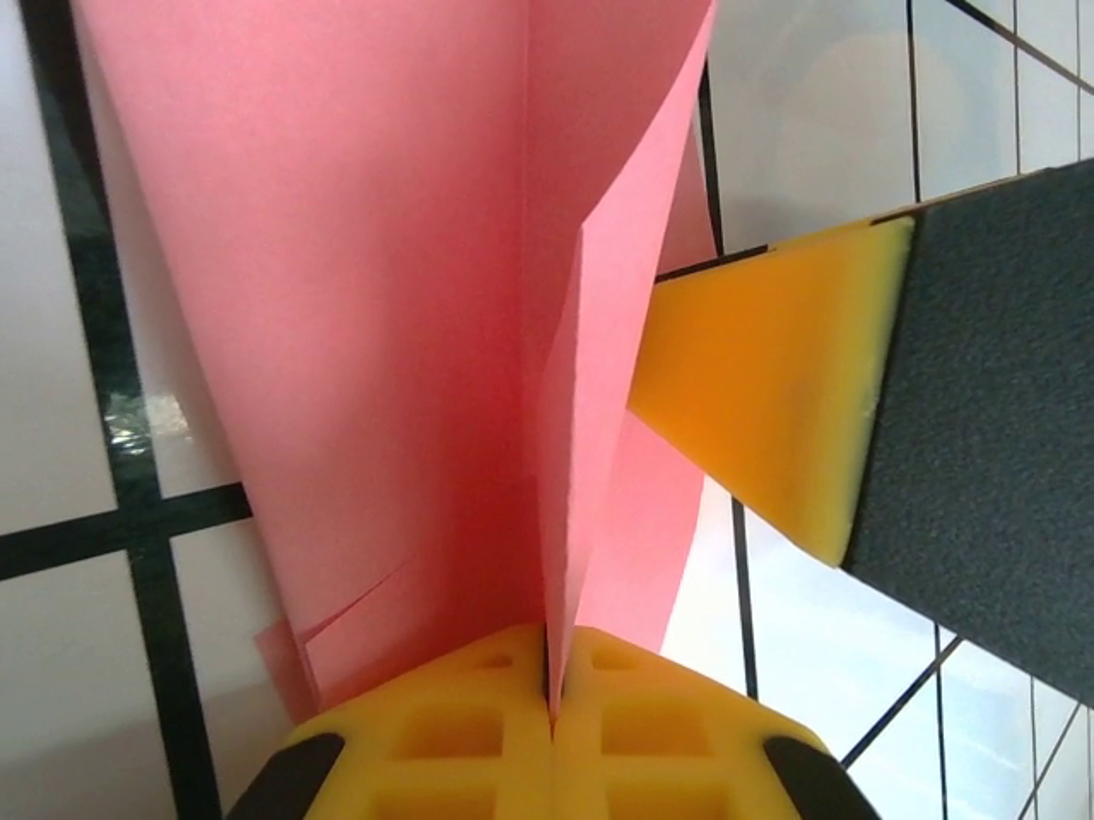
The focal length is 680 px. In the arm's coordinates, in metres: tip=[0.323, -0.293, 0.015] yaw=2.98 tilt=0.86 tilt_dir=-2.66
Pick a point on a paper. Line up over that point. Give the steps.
Paper: pixel (378, 178)
Where the gripper would land: (537, 653)
Gap right in the image ≈ -0.027 m
Gap up in the image ≈ 0.060 m
Image right, in the arm's axes = (cos(yaw), sin(yaw)) = (cos(2.98), sin(2.98)) = (-0.987, 0.161)
Image up, in the arm's axes = (-sin(yaw), cos(yaw)) = (-0.161, -0.987)
Move = gap right × image right + gap up × image up = -0.027 × (-0.987, 0.161) + 0.060 × (-0.161, -0.987) = (0.017, -0.064) m
Target = tip + move = (0.323, -0.293) + (0.017, -0.064) = (0.340, -0.357) m
Distance to move = √(0.017² + (-0.064)²) = 0.066 m
Lined up to begin with (within 0.02 m)? 0.066 ≥ 0.02, so no
